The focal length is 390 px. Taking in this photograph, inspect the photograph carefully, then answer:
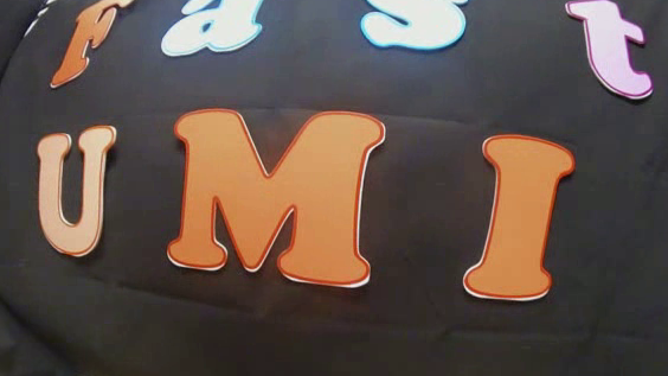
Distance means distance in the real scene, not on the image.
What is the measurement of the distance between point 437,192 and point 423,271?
140 mm

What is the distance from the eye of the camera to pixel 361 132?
0.571 metres

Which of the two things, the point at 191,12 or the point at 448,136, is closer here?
the point at 448,136

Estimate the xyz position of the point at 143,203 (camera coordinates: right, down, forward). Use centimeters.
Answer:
(-34.2, 1.6, 62.4)

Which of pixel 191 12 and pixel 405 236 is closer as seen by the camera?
pixel 405 236

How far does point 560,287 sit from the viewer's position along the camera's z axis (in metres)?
0.534

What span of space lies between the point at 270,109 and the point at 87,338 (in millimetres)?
670

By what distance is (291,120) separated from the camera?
0.589 metres

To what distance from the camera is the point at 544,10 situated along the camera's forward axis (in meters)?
0.549

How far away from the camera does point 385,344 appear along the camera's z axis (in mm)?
574

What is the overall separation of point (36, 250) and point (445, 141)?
0.877 metres

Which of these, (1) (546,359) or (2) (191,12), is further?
(2) (191,12)

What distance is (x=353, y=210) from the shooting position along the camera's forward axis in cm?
57.0

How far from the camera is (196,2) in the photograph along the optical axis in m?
0.658

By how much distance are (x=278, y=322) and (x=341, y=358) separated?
0.432 feet

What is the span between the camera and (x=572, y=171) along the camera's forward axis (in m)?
0.534

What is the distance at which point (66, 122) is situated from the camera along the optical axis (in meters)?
0.670

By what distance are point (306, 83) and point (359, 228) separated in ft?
0.906

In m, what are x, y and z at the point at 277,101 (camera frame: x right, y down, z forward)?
(-0.090, -0.161, 0.596)

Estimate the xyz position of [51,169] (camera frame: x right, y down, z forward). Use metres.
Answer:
(-0.607, -0.088, 0.655)

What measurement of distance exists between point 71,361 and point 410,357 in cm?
79.9
